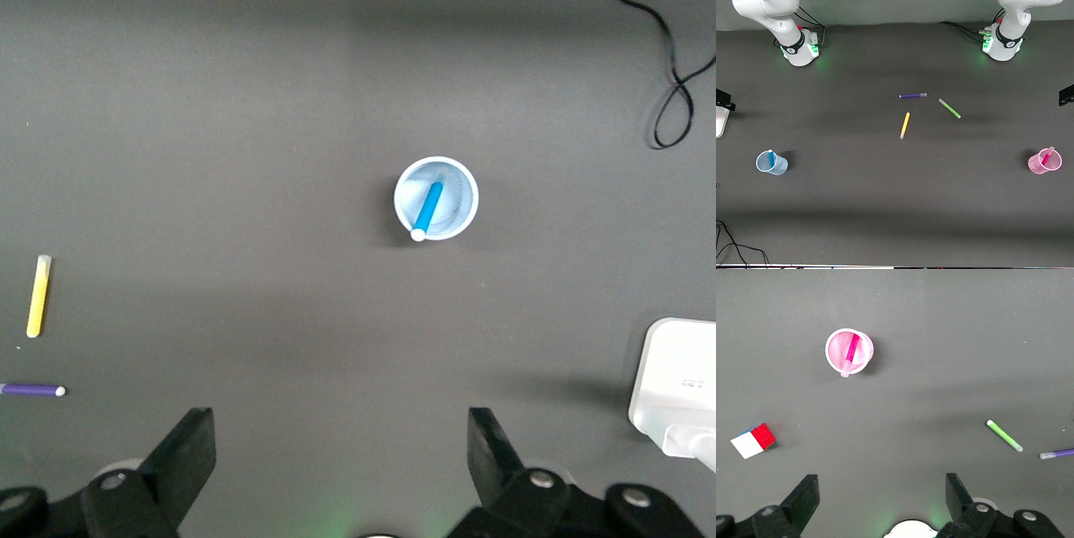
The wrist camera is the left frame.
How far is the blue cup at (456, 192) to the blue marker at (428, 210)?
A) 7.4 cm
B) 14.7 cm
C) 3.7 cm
A) 7.4 cm
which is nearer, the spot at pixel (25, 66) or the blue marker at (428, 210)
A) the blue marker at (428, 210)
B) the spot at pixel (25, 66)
A) the blue marker at (428, 210)
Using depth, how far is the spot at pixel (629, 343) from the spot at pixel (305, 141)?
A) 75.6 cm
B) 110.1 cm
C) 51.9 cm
C) 51.9 cm
